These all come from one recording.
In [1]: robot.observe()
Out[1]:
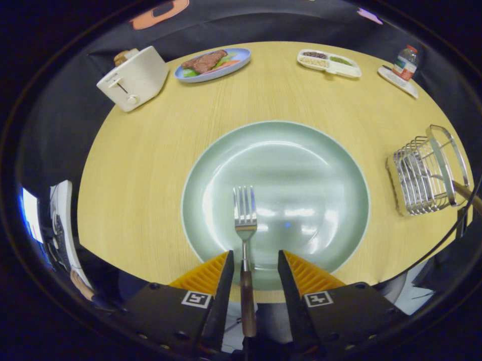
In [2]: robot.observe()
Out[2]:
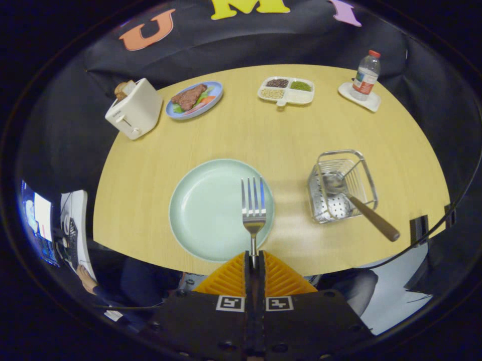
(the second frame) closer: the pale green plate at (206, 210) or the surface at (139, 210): The pale green plate at (206, 210)
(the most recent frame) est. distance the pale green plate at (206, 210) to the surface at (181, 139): 23.8 centimeters
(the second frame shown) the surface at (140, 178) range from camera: 38.3 centimeters
